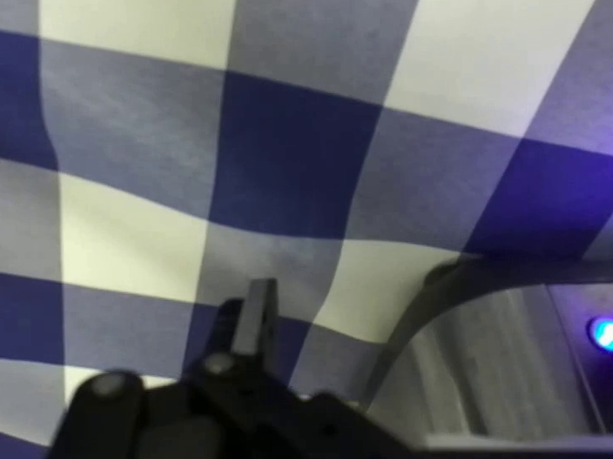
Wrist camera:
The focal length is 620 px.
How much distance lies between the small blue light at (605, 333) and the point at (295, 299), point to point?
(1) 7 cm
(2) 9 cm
(2) 9 cm
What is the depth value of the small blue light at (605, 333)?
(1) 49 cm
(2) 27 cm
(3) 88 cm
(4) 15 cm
(4) 15 cm
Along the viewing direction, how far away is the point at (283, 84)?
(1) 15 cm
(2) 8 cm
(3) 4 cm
(1) 15 cm
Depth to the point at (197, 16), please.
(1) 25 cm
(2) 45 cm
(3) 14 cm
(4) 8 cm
(3) 14 cm
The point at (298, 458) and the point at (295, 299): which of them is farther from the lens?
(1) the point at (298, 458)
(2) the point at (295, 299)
(2) the point at (295, 299)
